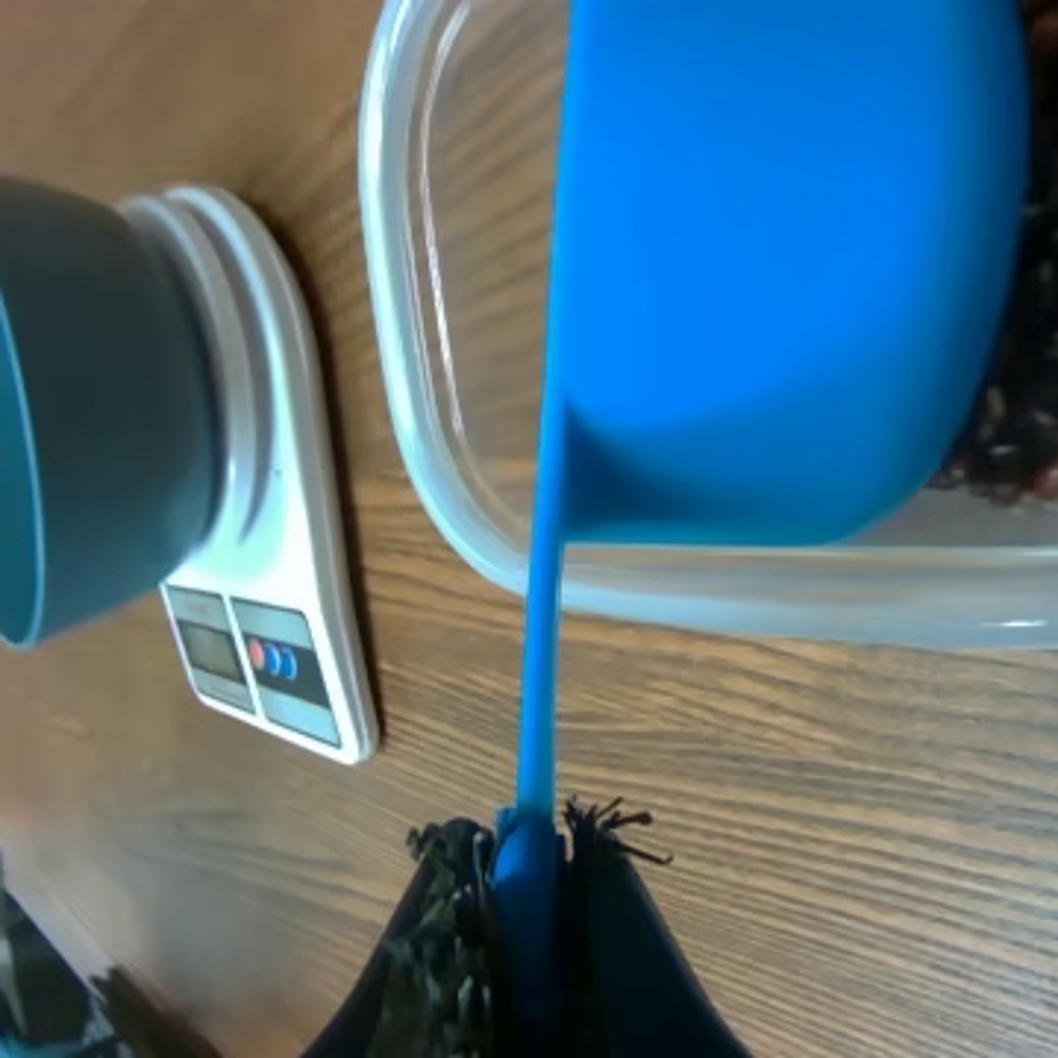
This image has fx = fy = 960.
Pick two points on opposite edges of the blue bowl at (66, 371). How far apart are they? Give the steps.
Real size ≈ 13.7 cm
Edges: (33, 187), (104, 613)
Size in the image = √((104 - 33)² + (613 - 187)²) = 432 px
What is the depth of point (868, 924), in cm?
21.3
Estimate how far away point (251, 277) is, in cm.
32.8
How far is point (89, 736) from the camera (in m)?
0.68
